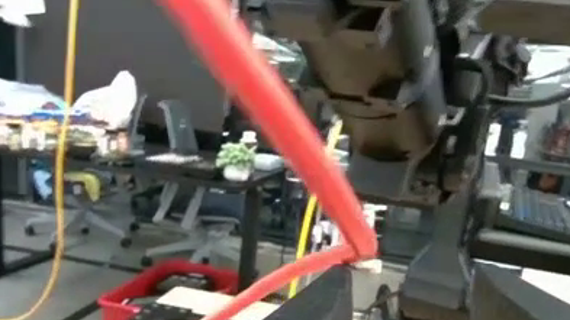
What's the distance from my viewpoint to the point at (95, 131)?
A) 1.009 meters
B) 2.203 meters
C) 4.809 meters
B
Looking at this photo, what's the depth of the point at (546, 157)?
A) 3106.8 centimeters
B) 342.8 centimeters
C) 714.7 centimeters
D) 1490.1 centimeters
B
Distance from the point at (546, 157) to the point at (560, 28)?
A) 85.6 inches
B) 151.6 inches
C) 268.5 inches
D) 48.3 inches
B
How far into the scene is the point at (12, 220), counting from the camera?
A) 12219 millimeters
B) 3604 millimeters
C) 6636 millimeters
B
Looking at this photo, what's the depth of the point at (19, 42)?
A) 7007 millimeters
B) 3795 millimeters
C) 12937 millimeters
B
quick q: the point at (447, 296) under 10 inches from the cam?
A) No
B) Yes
A
